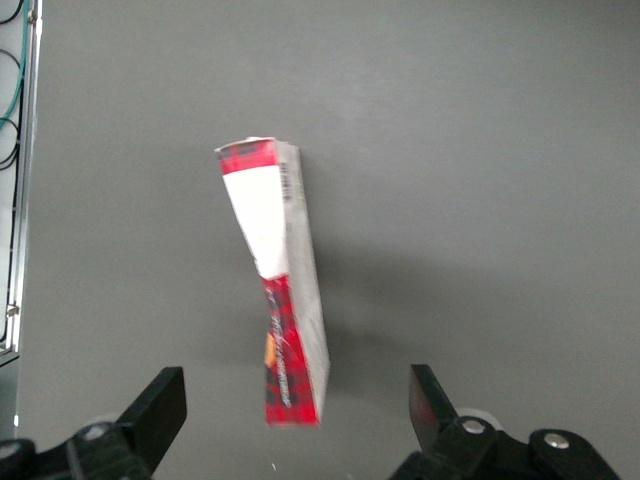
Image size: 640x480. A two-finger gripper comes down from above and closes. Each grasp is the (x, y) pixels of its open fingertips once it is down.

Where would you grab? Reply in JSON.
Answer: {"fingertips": [[243, 253], [326, 299]]}

